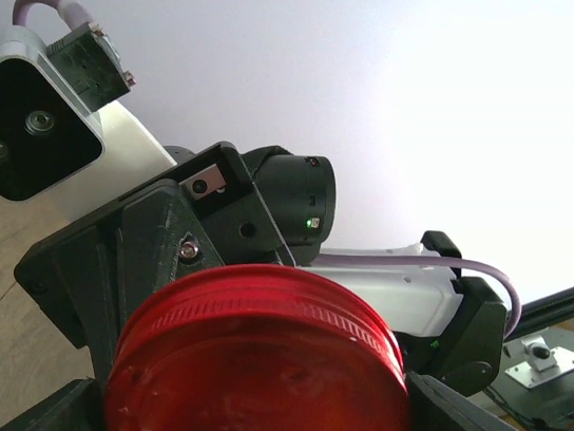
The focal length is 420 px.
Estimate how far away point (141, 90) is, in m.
0.61
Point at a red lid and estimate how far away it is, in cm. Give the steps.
Position in the image: (256, 385)
Edges: (109, 382), (403, 382)
Span in the image = 403 − 109 = 294 px
Real span ≈ 5.5 cm
Depth = focal length × real span / span in the image = 420 × 5.5 / 294 = 7.9 cm
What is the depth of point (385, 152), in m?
0.65
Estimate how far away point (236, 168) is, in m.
0.17
